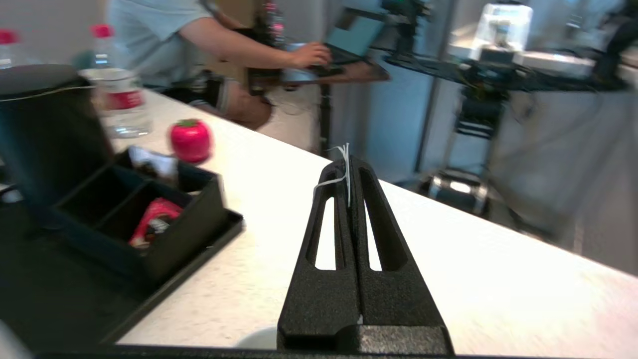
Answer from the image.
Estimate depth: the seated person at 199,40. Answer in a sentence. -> The depth of the seated person at 199,40 is 1.061 m.
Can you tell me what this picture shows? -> A black gripper reaches over a pale table with a black divided box, a plastic bottle and a round pinkish-red object on it, while a person uses a laptop in the background.
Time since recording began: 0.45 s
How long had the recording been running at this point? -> It had been running for 0.45 s.
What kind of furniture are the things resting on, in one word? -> Table
